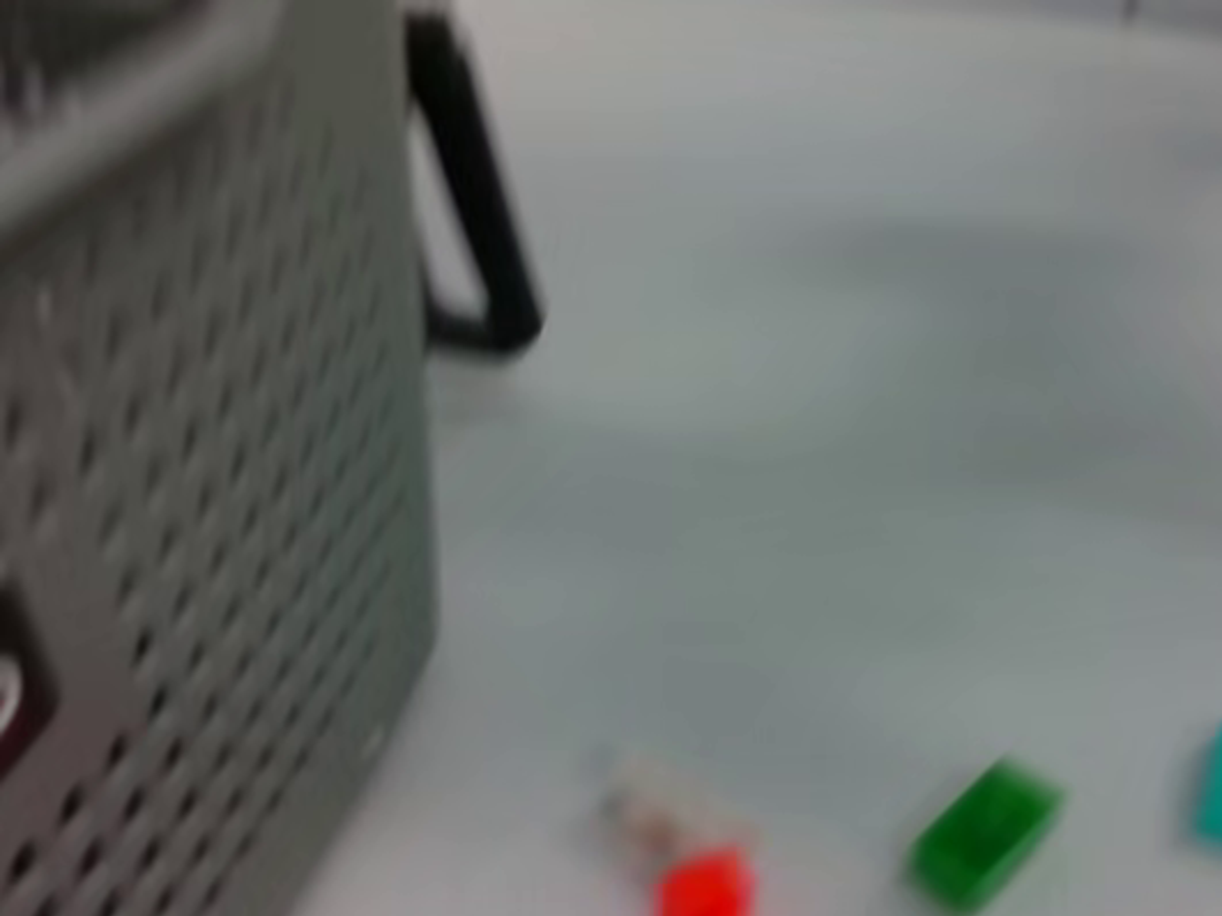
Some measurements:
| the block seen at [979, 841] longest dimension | 34 mm |
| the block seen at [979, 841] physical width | 18 mm |
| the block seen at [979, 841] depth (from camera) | 281 mm |
